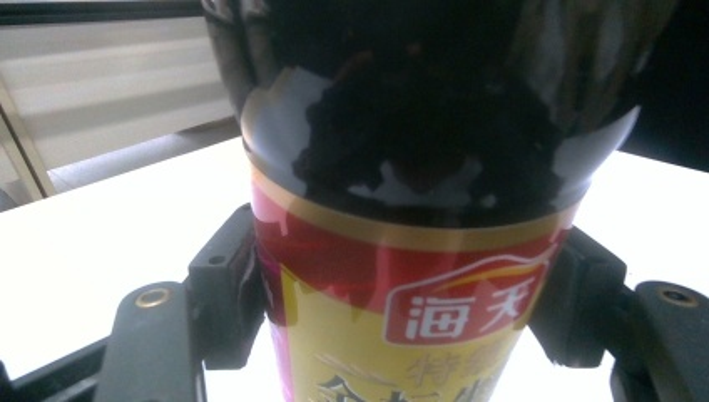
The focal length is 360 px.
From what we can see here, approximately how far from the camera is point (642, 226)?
277mm

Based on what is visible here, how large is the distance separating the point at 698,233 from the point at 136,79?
1.462m

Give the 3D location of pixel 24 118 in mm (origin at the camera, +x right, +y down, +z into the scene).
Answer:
(-955, -238, 1043)

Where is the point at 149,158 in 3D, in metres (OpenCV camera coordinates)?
(-0.827, -0.171, 1.465)

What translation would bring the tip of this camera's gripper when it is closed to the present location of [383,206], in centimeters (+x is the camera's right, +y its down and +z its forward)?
(-0.7, -0.6, -7.0)

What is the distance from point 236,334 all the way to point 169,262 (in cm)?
17.2

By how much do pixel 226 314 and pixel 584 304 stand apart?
7.0 centimetres

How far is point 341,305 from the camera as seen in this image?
1.99 inches

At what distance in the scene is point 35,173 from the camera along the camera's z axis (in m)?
1.109

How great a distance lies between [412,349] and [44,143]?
1436mm

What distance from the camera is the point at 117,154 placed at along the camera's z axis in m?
1.407

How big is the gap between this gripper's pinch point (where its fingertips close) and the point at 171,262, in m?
0.165

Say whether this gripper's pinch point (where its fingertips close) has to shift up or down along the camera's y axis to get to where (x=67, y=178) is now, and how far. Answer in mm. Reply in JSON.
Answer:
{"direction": "up", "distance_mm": 84}

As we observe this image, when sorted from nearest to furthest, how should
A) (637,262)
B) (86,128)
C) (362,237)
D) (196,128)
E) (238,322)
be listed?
(362,237), (238,322), (637,262), (86,128), (196,128)

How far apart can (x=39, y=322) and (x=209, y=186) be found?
0.142 metres

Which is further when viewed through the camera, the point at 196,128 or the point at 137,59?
the point at 196,128

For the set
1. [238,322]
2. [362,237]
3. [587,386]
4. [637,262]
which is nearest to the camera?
[362,237]

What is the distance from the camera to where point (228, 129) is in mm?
1719

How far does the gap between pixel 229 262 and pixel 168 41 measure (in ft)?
4.808

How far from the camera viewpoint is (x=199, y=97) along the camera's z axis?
145.0cm

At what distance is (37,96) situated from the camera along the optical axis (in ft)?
3.443

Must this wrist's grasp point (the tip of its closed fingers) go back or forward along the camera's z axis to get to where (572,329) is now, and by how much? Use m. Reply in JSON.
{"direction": "back", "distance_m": 0.040}

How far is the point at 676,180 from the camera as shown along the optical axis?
347 millimetres

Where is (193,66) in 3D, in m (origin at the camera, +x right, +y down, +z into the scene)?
(-0.610, -0.511, 1.374)

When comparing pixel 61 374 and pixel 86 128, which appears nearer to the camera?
pixel 61 374

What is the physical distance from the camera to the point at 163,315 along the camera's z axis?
0.204 feet
